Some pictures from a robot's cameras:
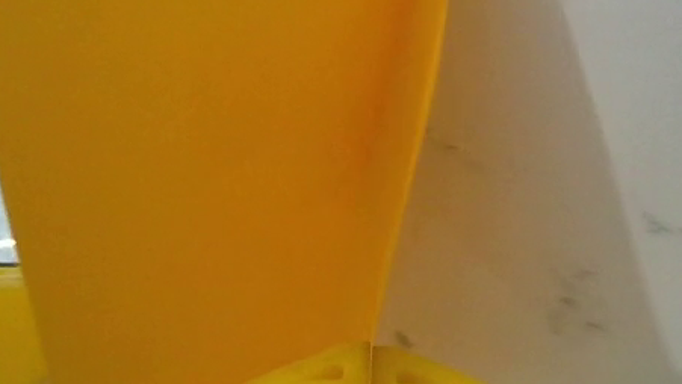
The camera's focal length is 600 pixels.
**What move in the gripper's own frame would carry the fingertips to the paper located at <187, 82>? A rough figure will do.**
3 cm left, 4 cm up and 3 cm forward.

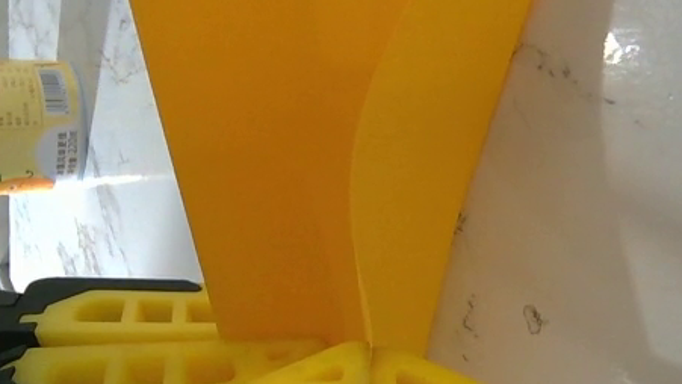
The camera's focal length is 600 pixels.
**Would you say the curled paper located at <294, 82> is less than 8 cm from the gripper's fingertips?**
Yes.

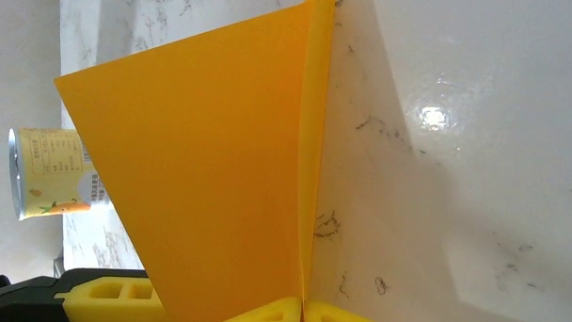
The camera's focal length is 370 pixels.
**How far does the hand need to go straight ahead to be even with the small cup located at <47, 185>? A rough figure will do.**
18 cm forward.

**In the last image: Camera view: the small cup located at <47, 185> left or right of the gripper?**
Easy: left.

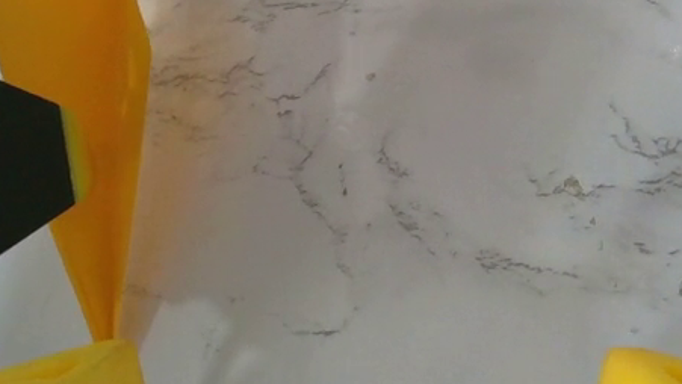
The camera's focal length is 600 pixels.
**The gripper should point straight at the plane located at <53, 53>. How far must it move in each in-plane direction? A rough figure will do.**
12 cm left and 1 cm up.

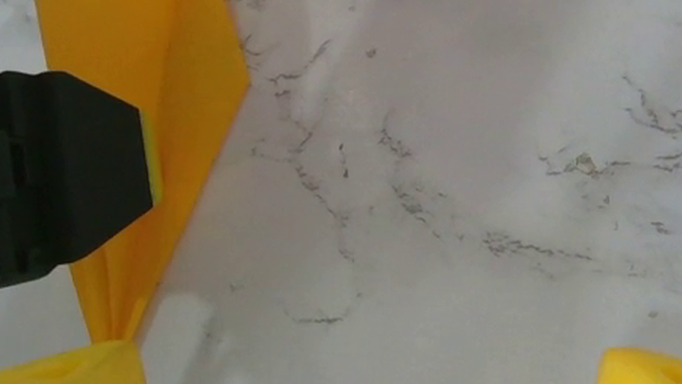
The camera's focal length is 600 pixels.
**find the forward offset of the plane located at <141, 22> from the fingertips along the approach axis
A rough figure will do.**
18 cm forward.

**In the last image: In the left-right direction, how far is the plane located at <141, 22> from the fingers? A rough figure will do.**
10 cm left to line up with the plane located at <141, 22>.

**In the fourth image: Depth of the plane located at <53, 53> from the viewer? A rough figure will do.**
I'd estimate 22 cm.

